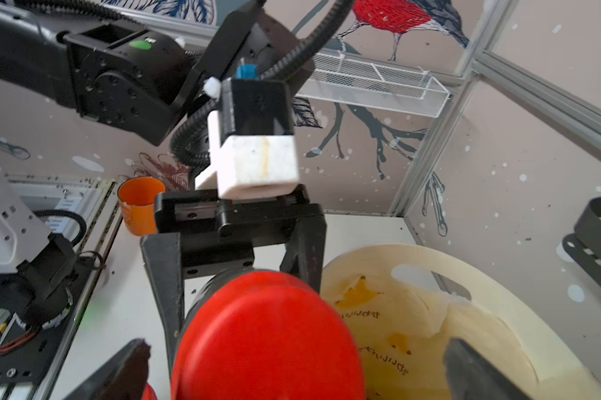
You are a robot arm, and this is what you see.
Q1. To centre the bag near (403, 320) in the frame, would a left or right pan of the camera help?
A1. Right

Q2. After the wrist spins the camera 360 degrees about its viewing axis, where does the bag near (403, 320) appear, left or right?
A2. Right

